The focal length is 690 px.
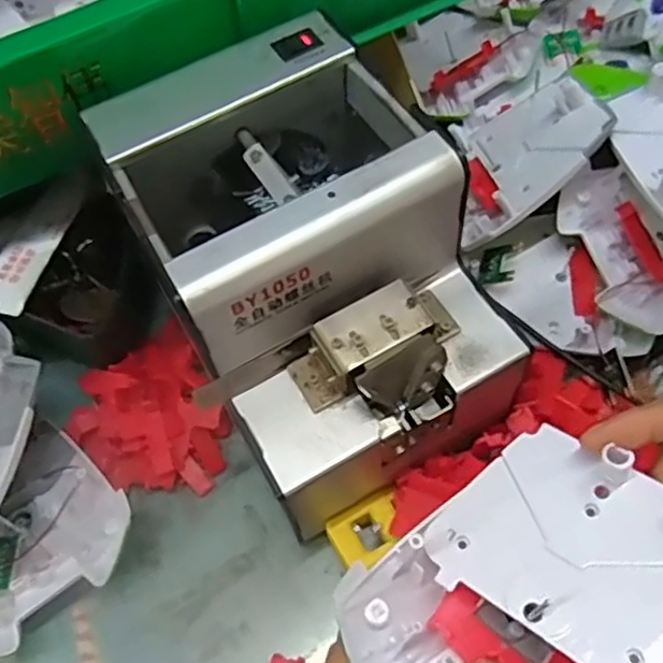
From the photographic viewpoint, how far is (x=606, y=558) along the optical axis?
0.762 feet

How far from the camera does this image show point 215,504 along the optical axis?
13.99 inches

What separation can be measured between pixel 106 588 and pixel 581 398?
251 millimetres

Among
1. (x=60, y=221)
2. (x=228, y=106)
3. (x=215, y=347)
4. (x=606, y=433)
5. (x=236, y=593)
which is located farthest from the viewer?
(x=60, y=221)

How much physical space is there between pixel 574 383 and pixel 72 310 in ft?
0.886

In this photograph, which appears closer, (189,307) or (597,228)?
(189,307)

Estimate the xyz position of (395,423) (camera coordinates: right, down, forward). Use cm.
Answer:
(2.7, 3.8, 28.8)

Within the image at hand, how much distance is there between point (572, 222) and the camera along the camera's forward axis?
38.4 centimetres

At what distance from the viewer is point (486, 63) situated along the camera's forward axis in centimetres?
46.1

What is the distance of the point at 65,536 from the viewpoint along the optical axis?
33.6cm

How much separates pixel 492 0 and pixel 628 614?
417mm

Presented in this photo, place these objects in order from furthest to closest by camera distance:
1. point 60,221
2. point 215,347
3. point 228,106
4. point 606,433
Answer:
1. point 60,221
2. point 228,106
3. point 215,347
4. point 606,433

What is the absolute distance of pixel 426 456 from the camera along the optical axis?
0.332m

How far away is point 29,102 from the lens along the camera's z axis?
1.006 ft

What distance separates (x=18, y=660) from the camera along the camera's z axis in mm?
328

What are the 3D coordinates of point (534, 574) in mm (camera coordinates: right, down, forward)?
(67, 80, 234)

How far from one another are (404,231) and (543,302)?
11.3 centimetres

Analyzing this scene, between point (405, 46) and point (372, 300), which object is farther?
point (405, 46)

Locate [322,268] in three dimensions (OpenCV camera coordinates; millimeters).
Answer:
(-3, -25, 272)

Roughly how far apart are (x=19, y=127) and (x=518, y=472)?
26.3 cm

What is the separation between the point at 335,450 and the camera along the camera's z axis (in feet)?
0.924

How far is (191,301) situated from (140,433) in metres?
0.135

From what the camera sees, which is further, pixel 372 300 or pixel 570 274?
pixel 570 274
